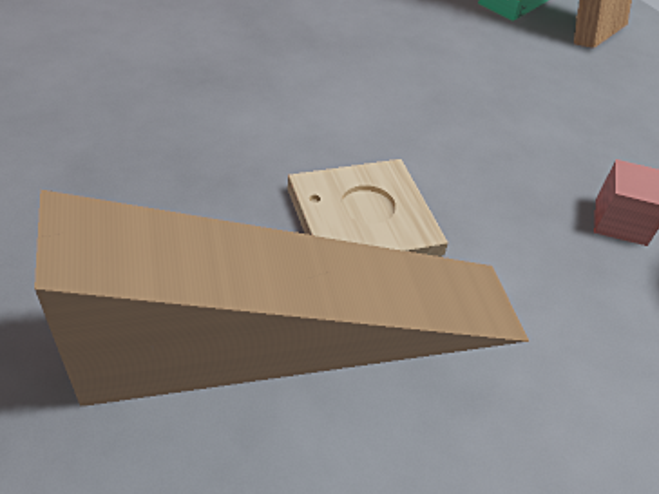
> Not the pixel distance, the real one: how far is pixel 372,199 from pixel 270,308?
Approx. 11.9 cm
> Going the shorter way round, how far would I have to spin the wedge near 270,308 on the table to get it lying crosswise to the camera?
Approx. 13°
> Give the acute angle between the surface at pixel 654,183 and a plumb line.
Approx. 90°
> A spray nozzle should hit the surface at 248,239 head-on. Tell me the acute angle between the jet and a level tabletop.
Approx. 69°
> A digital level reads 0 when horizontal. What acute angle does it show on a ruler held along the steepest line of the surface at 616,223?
Approx. 90°
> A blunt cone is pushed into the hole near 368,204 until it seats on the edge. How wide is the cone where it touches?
Approx. 2.8 cm
